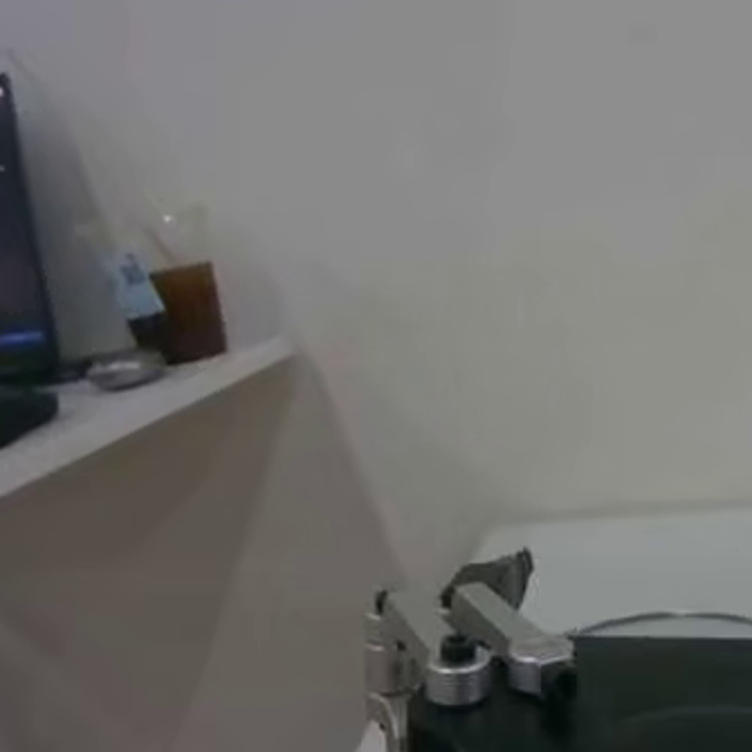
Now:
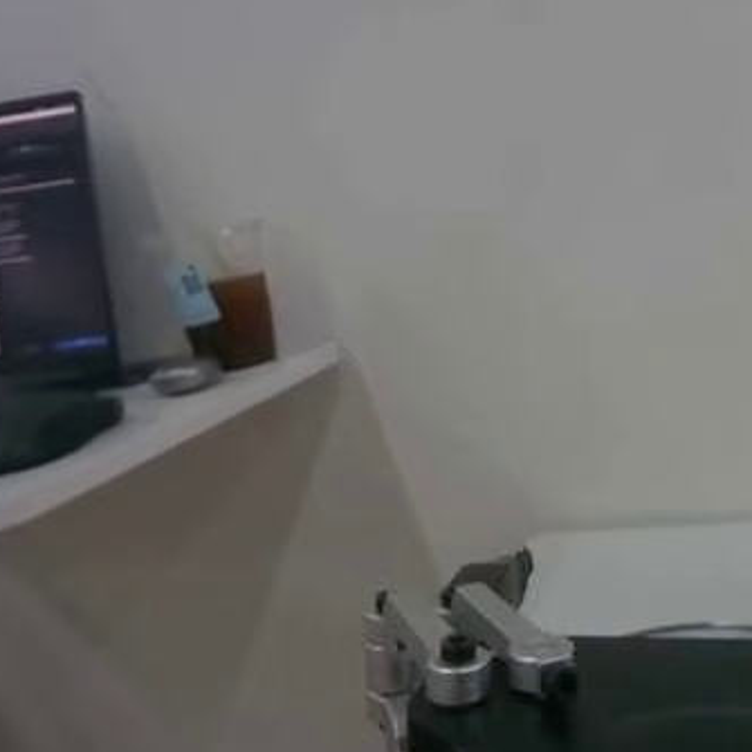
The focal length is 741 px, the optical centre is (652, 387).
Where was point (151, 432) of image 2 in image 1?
[89, 428]
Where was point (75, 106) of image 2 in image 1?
[1, 89]
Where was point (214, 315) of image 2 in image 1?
[157, 307]
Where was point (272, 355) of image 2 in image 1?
[222, 348]
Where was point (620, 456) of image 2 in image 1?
[585, 444]
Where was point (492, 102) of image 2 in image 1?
[444, 81]
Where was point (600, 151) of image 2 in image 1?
[556, 131]
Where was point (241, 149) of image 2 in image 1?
[182, 133]
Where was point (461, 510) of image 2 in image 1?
[423, 503]
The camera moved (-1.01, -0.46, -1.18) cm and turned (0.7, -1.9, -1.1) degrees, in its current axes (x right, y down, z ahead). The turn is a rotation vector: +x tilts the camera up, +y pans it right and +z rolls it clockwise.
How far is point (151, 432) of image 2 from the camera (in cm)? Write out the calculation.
In image 1: (89, 428)
Lens distortion: too large to triangulate
Depth by eye ≈ 51.4 cm
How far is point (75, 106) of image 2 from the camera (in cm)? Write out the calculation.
In image 1: (1, 89)
Lens distortion: too large to triangulate
Depth by eye ≈ 66.4 cm
